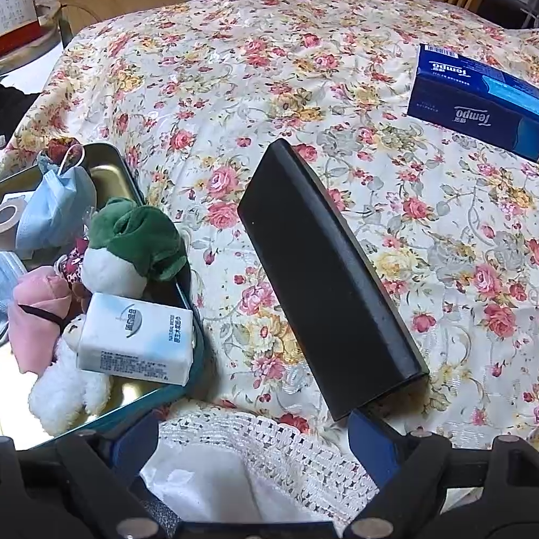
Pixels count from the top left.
How distant is the tissue pack @ (134,344) from the black oblong case @ (327,296)?
Answer:
I'd say 11.7 centimeters.
How wide does the hand have to open to take the tissue pack?
Answer:
Maybe 7.1 centimeters.
Need to know the nearer one: the black oblong case or the blue tissue box.
Answer:
The black oblong case is closest.
Find the distance between the green-and-white plush @ (134,250) and the white plush bear @ (62,387).
Answer:
Roughly 11.5 centimeters.
How far is the floral bedspread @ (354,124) to the blue tissue box @ (480,100)?
Answer:
Approximately 13.2 centimeters.
